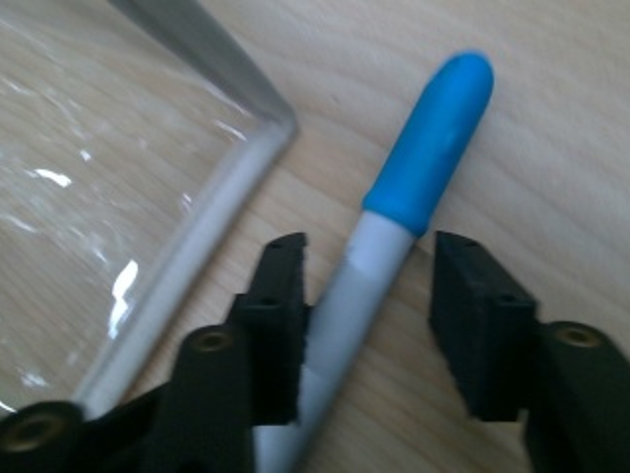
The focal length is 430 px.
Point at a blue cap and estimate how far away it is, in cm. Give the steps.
Pixel: (410, 186)
Endpoints: (393, 219), (475, 53)
Size in the image = √((475 − 393)² + (219 − 53)²) = 185 px
Physical size ≈ 4.8 cm
Distance = focal length × physical size ÷ size in the image = 430 × 4.8 ÷ 185 = 11.2 cm
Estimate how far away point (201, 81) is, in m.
0.13
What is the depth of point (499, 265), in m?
0.08
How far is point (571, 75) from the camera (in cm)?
11.4
